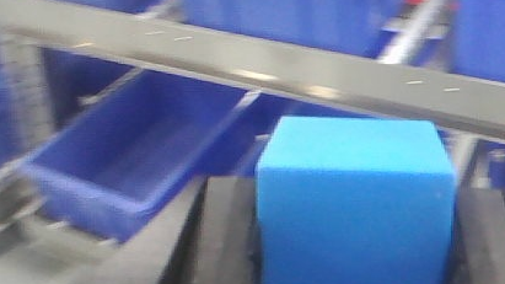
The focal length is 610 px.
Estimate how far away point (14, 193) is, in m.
1.53
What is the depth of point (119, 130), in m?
1.57
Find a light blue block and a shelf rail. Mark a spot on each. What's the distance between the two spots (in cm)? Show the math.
Light blue block: at (354, 226), depth ≈ 10.3 cm
Shelf rail: at (328, 80), depth ≈ 97.0 cm
Gap across the image ≈ 4.6 cm
Depth gap = 97.0 − 10.3 = 86.7 cm
Distance = √(gap across the image² + depth gap²) = √(4.6² + 86.7²) = 86.8 cm
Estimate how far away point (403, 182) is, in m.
0.10
